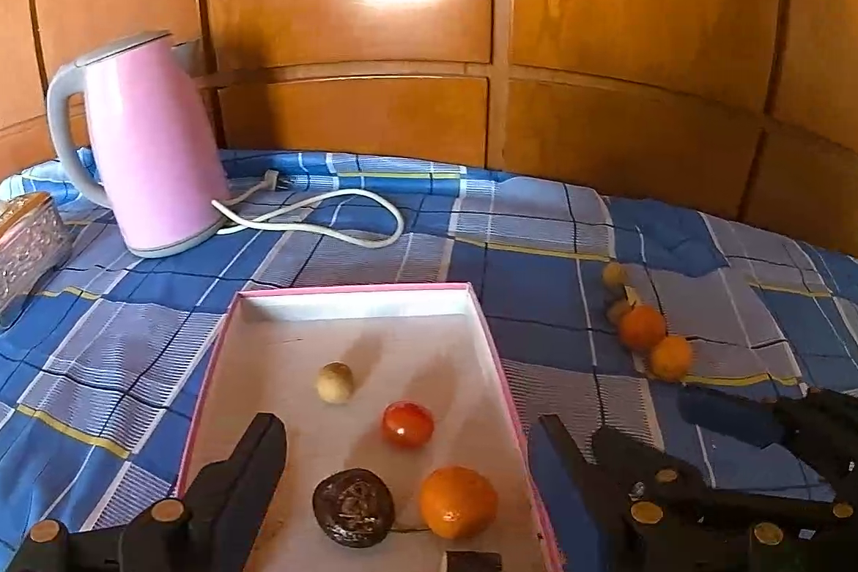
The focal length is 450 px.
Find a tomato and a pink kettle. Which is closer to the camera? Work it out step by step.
Tomato: at (409, 423), depth ≈ 25.5 cm
Pink kettle: at (146, 143), depth ≈ 38.5 cm
Comparison: 25.5 < 38.5
Closer: tomato
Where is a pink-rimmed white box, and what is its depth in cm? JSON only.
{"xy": [364, 308], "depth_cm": 35.5}
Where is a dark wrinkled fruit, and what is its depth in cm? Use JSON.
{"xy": [353, 504], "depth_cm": 20.9}
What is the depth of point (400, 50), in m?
0.49
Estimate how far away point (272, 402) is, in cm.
29.1
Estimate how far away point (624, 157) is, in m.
0.52
